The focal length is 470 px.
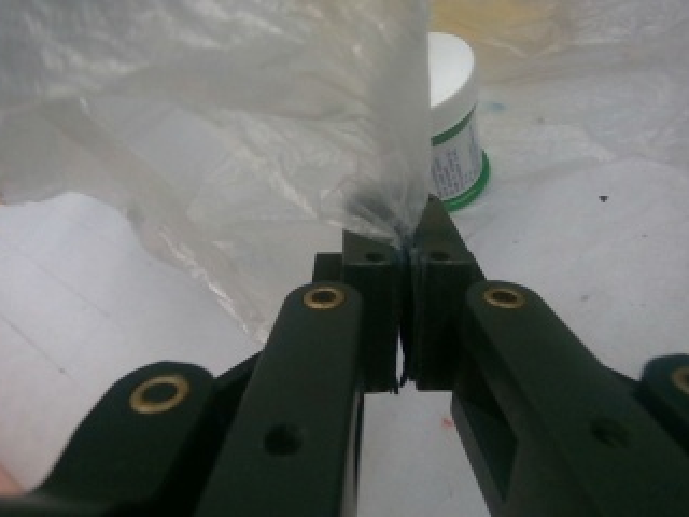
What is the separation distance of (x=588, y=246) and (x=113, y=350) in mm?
197

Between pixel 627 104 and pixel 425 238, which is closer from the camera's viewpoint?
pixel 425 238

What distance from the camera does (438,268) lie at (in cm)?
8.5

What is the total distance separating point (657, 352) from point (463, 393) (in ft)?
0.280

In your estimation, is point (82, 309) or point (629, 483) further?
point (82, 309)

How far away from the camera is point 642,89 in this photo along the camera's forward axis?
183 millimetres

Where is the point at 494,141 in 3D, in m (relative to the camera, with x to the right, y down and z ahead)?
(0.064, -0.050, 0.195)

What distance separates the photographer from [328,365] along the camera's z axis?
63 millimetres

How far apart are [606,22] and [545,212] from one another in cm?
11.0

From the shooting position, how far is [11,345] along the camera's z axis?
23.1 centimetres

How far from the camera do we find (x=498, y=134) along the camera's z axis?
7.73 inches

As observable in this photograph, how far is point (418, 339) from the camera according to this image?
0.291 feet

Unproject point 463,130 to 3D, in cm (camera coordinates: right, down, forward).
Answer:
(4.0, -4.3, 15.5)

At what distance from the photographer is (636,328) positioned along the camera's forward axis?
139 mm

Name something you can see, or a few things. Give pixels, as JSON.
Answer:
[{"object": "clear plastic bag", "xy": [231, 138]}]

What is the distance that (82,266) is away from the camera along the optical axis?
0.804 ft

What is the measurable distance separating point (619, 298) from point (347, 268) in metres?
0.104

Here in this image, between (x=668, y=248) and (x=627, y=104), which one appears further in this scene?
(x=627, y=104)
